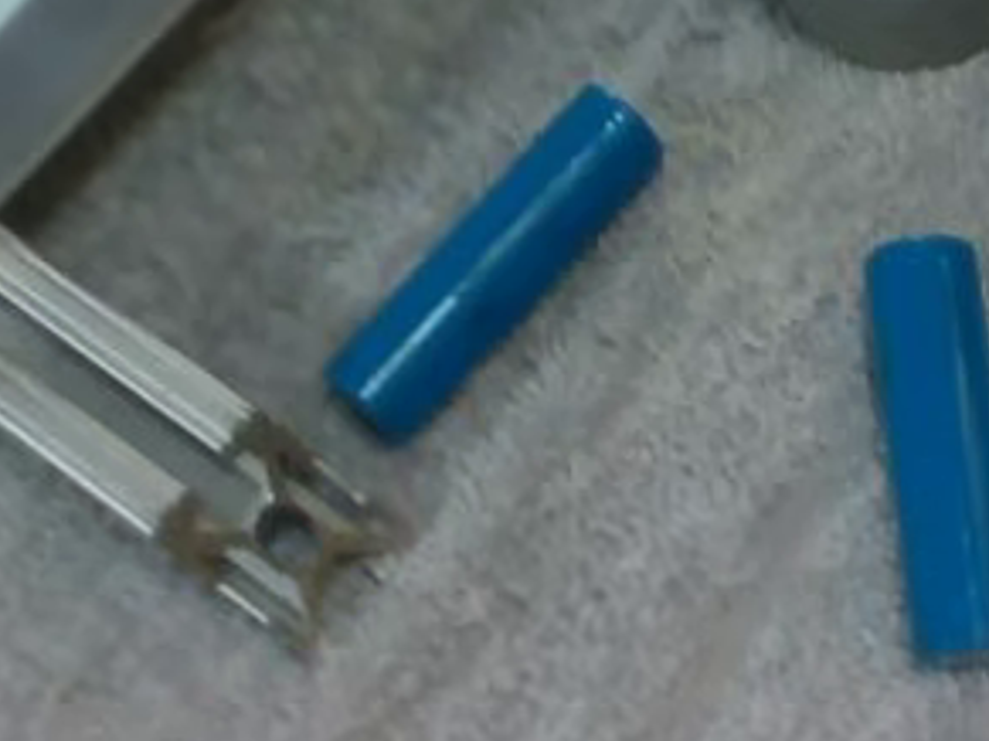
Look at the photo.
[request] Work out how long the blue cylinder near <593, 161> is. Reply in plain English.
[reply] 2.6 in or so.
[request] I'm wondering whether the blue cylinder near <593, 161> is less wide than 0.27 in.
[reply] no
